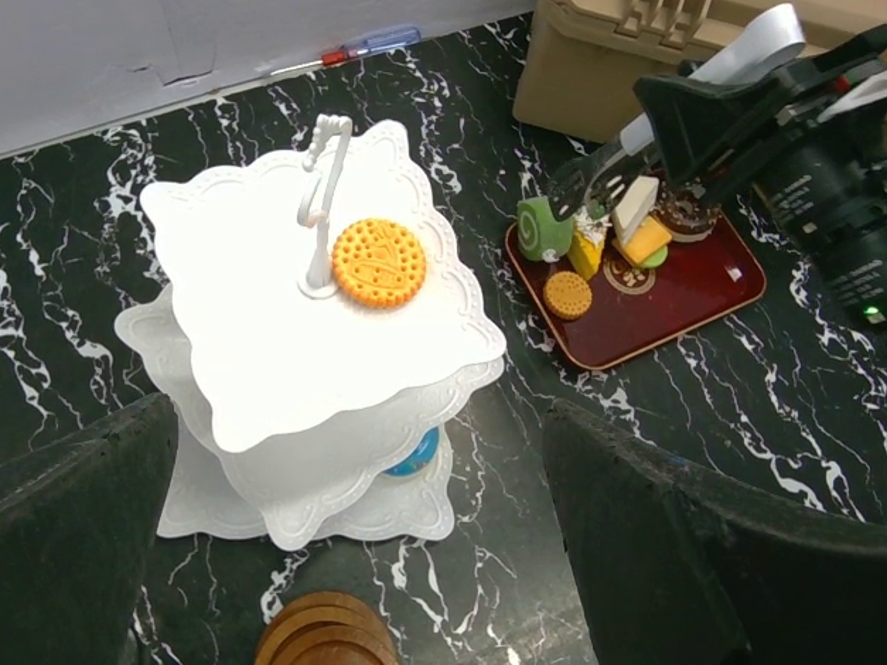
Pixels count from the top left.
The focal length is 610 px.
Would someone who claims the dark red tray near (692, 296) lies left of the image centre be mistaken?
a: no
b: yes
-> b
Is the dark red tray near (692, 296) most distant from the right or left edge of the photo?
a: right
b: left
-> b
